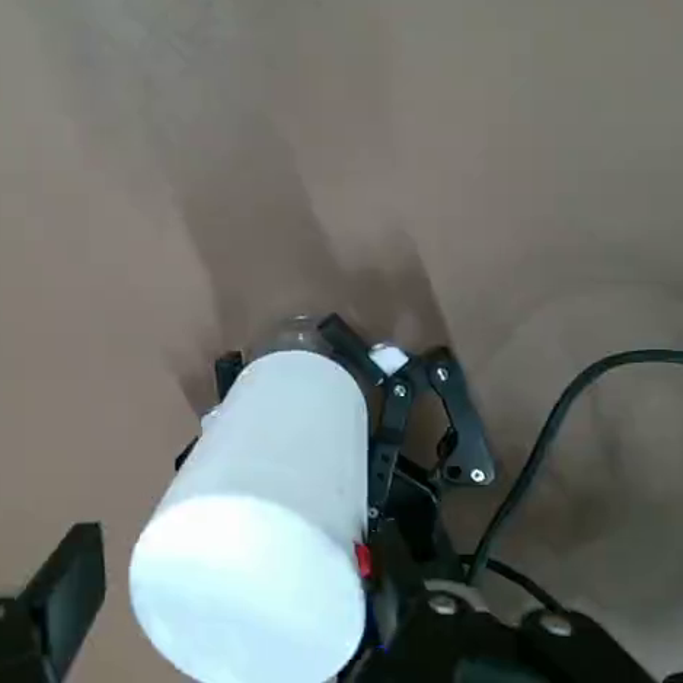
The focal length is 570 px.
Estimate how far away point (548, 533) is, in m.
0.318
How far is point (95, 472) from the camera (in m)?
0.331
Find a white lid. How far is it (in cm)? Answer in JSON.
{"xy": [246, 596], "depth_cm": 13.3}
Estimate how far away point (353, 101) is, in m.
0.261
